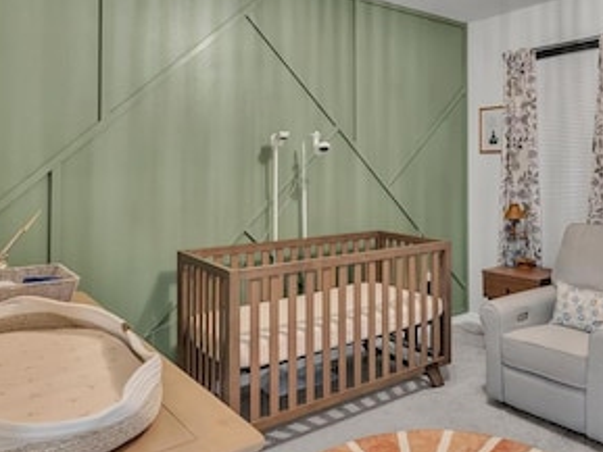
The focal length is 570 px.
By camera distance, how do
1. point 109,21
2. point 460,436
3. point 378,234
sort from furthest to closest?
point 378,234 > point 109,21 > point 460,436

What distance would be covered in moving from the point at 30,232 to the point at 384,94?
2.36m

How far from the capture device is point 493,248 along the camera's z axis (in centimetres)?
447

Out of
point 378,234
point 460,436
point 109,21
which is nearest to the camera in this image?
point 460,436

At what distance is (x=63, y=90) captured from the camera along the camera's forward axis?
3.18 m

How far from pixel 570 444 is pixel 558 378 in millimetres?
300

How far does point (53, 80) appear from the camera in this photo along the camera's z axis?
3.15 metres

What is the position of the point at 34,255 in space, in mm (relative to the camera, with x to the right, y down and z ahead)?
(-1230, 119, 3183)

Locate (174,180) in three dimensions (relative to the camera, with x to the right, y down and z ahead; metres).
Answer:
(-0.67, -0.28, 3.48)

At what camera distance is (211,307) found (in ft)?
9.78

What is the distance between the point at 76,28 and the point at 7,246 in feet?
3.69

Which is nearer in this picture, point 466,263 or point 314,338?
point 314,338

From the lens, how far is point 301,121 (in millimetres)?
3842

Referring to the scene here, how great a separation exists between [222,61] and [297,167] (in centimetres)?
81

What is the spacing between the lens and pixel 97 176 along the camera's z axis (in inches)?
130

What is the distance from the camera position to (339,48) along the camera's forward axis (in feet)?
12.9

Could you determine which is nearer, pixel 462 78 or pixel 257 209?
pixel 257 209

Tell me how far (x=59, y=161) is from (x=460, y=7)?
2.85 meters

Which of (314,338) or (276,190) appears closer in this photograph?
(314,338)

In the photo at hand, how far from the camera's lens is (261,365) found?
2.98m

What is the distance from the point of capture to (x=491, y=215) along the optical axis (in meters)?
4.47

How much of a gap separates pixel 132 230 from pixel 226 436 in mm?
2411

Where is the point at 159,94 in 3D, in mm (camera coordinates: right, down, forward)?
(-745, -745, 3389)
